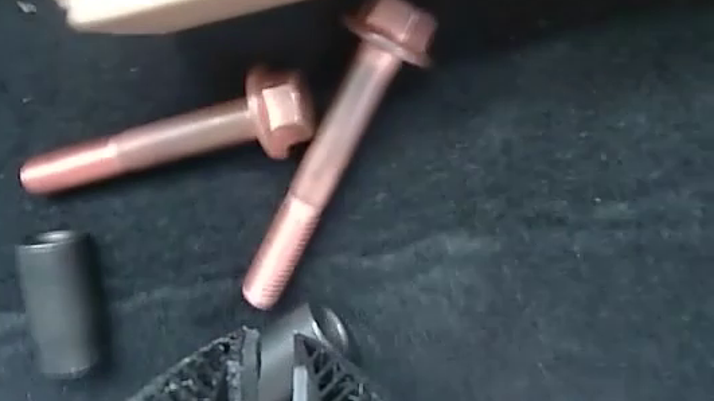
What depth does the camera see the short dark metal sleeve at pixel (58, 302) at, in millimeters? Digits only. 155
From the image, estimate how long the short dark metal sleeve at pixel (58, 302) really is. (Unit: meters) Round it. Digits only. 0.04
